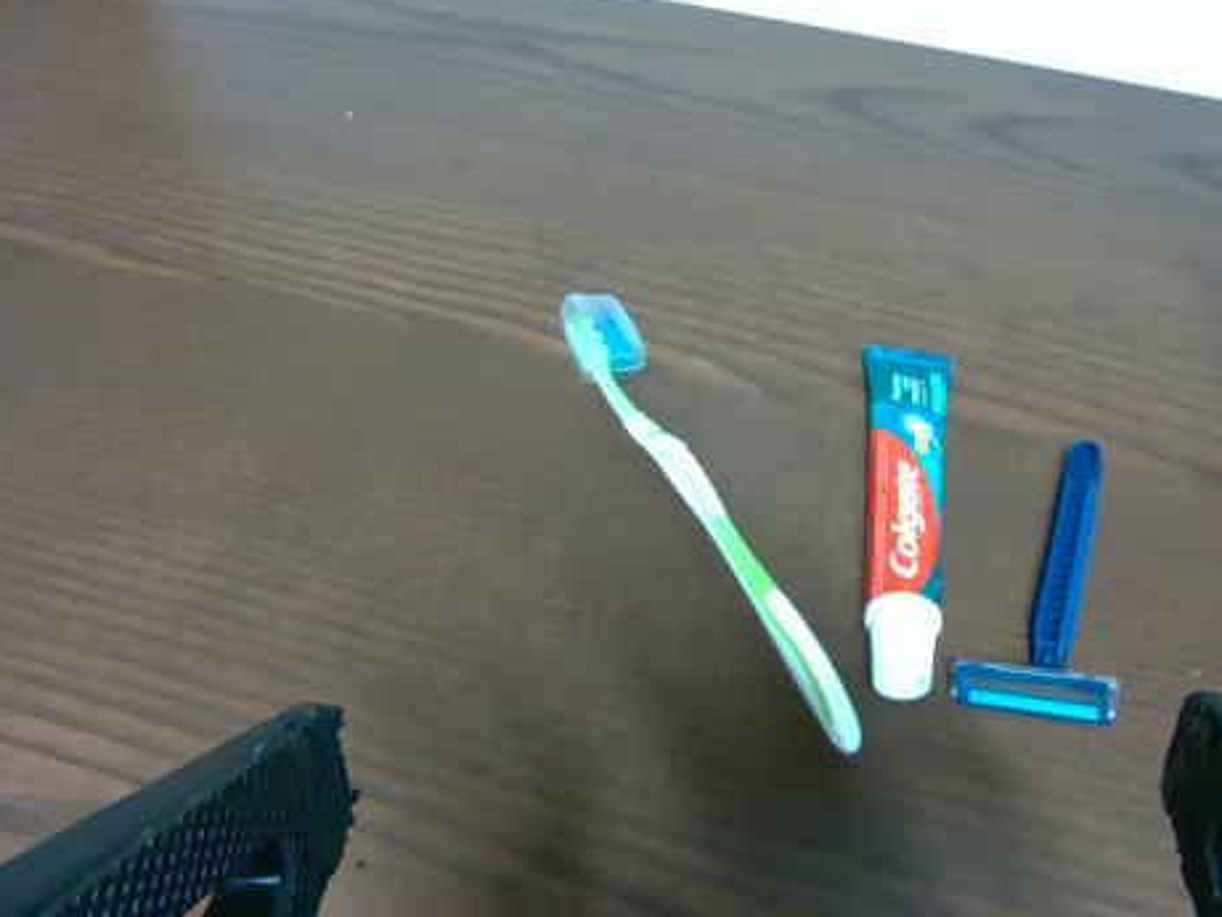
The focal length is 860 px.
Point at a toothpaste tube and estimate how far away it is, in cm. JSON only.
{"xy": [907, 375], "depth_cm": 31.8}
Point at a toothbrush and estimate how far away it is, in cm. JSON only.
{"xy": [603, 332], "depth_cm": 31.8}
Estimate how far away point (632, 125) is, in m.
0.45
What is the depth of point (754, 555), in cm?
27.2
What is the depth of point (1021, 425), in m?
0.32
